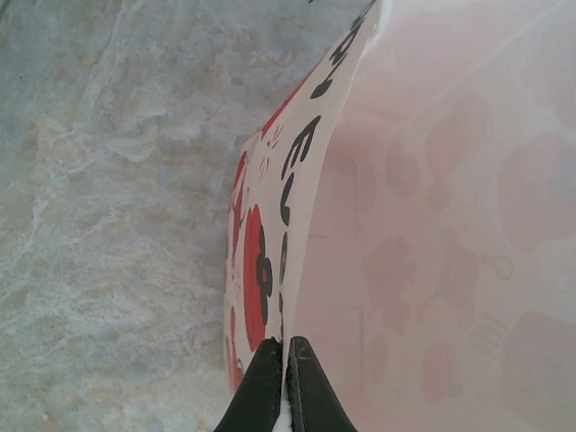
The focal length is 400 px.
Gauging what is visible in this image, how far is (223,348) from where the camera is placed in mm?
338

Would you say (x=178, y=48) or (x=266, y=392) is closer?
(x=266, y=392)

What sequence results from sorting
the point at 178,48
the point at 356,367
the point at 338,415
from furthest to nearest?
1. the point at 178,48
2. the point at 356,367
3. the point at 338,415

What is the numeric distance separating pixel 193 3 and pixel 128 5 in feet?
0.205

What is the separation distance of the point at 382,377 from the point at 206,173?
0.228 meters

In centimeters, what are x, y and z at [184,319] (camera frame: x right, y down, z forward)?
(-8.9, 8.8, 33.8)

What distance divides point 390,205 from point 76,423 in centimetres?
29.2

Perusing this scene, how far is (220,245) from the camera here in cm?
36.1

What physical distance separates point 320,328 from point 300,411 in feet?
0.847

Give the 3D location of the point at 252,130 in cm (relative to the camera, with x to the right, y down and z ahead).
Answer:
(-3.5, -8.3, 39.3)

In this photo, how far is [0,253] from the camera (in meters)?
0.309

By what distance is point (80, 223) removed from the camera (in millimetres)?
330

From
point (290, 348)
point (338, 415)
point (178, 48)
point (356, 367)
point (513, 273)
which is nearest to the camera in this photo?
point (338, 415)

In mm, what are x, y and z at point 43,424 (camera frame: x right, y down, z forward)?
(-186, 158, 294)

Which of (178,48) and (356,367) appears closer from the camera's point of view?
(356,367)

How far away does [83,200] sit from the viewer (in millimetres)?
335

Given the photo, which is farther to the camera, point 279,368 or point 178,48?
point 178,48

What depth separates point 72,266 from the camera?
32.2 centimetres

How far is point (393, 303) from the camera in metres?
0.283

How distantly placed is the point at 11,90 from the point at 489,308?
39.9 cm

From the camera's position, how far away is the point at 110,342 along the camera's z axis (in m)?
0.318

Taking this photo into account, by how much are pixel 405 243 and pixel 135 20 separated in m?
0.326

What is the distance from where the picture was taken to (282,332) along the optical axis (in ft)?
0.293
